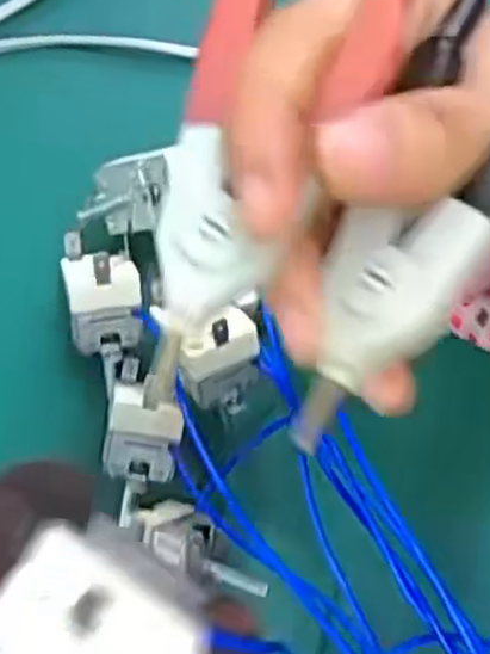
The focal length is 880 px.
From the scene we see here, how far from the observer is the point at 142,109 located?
0.399 meters

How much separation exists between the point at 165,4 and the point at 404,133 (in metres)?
0.276

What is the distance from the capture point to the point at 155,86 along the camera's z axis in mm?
399

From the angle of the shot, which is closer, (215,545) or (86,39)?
(215,545)

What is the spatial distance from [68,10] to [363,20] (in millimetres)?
262

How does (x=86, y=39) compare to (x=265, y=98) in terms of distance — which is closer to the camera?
(x=265, y=98)

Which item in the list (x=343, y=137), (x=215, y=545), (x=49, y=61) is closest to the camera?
(x=343, y=137)

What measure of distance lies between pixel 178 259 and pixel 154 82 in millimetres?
254

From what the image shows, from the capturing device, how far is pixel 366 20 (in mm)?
173

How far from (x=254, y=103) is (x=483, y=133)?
0.044m

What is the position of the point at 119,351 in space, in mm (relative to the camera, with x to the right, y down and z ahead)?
(-50, 10, 348)

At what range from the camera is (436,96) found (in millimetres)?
171

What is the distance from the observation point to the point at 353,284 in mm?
171

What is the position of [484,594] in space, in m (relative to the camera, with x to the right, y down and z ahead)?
(0.099, 0.111, 0.376)

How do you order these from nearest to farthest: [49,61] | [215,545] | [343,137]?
[343,137]
[215,545]
[49,61]

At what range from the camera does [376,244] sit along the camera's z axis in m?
0.173

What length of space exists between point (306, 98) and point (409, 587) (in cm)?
20.0

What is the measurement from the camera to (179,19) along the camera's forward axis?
40.3cm

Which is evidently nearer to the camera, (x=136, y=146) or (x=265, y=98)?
(x=265, y=98)

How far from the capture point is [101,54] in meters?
0.397

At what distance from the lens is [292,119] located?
158mm

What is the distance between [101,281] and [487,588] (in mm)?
204

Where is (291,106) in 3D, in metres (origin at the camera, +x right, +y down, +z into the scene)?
(0.008, -0.040, 0.159)
